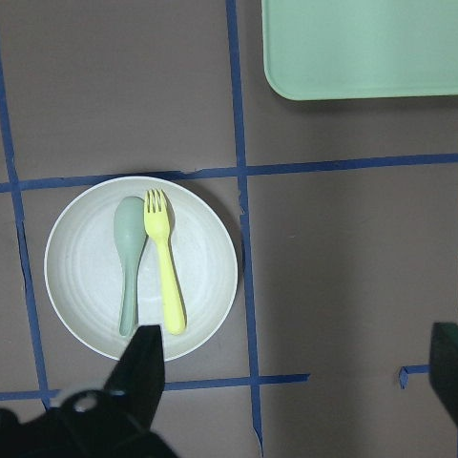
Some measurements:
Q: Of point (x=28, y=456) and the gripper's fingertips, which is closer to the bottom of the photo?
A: point (x=28, y=456)
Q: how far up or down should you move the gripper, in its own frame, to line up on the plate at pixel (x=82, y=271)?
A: down: 73 mm
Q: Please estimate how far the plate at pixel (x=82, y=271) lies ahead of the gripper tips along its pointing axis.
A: approx. 304 mm
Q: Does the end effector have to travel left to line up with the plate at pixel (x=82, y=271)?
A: yes
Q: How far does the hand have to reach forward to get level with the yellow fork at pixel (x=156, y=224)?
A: approx. 291 mm
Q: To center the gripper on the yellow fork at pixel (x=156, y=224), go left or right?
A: left
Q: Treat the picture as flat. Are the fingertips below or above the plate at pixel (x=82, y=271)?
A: below
